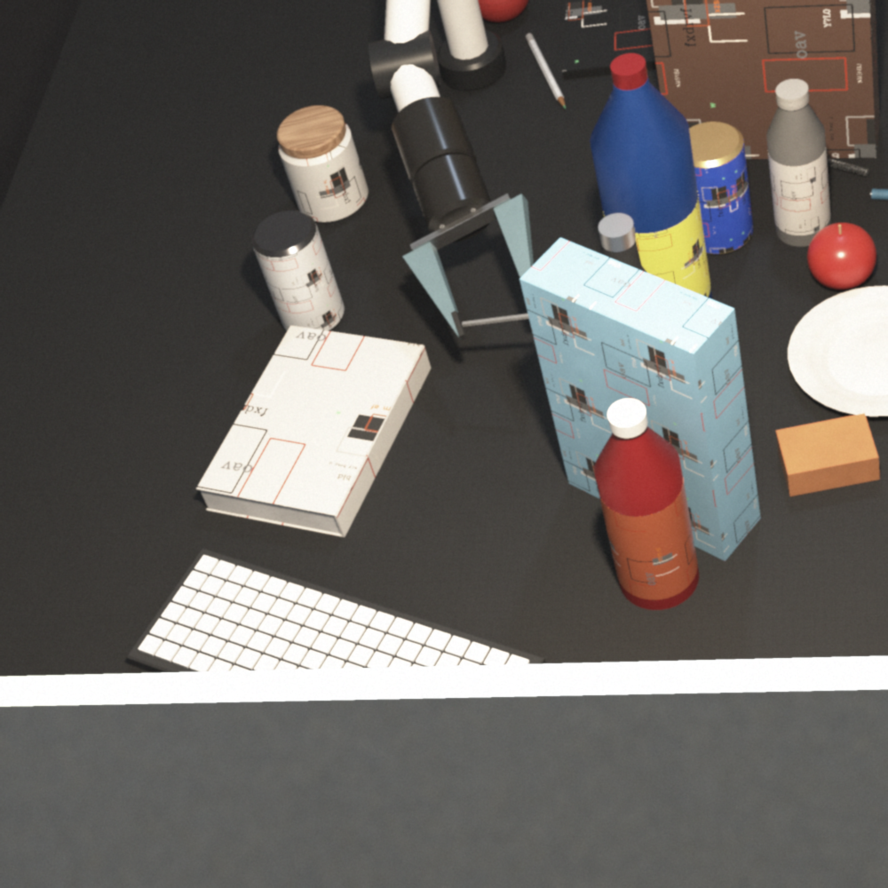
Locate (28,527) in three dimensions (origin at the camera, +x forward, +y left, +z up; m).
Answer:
(1.814, 0.404, -0.081)

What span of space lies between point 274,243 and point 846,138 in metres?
0.592

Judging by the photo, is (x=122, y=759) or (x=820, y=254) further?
(x=820, y=254)

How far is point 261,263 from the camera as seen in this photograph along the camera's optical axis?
1843 mm

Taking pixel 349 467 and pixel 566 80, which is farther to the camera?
pixel 566 80

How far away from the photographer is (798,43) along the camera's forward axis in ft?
5.981

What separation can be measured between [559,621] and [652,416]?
0.207 m

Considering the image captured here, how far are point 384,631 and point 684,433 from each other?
320mm

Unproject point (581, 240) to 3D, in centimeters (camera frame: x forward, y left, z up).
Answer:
(192.1, -14.1, 21.0)

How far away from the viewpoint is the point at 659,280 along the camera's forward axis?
4.864ft

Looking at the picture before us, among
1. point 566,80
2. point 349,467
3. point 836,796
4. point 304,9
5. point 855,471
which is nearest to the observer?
point 836,796

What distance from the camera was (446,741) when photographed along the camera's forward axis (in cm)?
105.1

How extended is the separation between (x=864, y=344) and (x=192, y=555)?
0.658 metres

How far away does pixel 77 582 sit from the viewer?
5.756 feet

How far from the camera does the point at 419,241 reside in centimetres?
178.7

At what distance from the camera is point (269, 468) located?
1755 millimetres

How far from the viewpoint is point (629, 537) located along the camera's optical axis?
5.016ft
